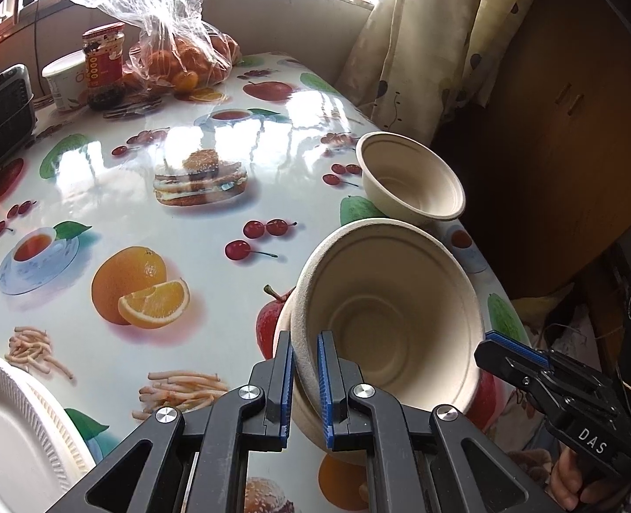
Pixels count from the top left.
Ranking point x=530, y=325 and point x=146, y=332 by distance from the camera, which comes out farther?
Point x=530, y=325, I'd say.
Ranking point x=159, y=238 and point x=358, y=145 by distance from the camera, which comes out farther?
That would be point x=358, y=145.
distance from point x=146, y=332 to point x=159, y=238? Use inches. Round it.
It comes to 3 in.
